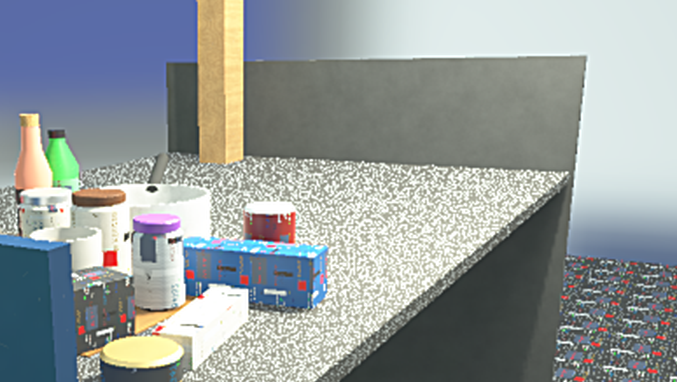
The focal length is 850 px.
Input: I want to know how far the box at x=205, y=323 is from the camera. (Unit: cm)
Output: About 90.7 centimeters
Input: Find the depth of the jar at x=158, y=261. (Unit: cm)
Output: About 104.3 centimeters
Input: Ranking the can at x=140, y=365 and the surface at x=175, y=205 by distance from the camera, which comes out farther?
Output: The surface at x=175, y=205
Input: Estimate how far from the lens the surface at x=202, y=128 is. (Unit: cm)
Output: About 250.7 centimeters
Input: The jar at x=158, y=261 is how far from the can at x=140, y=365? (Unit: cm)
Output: About 26.6 centimeters
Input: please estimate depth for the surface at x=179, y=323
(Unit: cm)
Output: About 90.3 centimeters
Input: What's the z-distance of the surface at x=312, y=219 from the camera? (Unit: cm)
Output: About 168.6 centimeters
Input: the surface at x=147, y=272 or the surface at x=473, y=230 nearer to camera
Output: The surface at x=147, y=272
